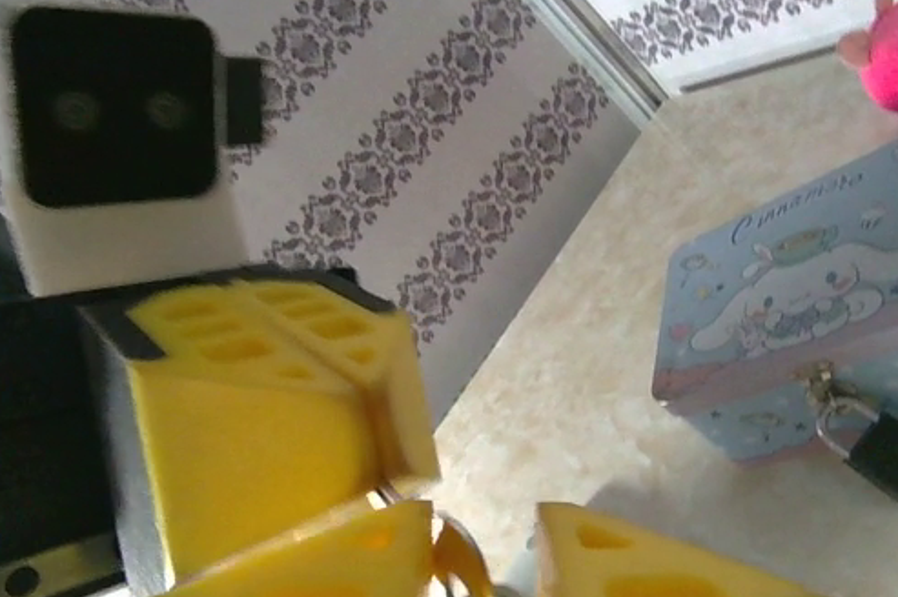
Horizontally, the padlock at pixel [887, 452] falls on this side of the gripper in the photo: right
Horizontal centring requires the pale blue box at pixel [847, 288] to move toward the left.
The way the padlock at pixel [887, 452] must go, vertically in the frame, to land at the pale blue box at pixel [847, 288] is up.
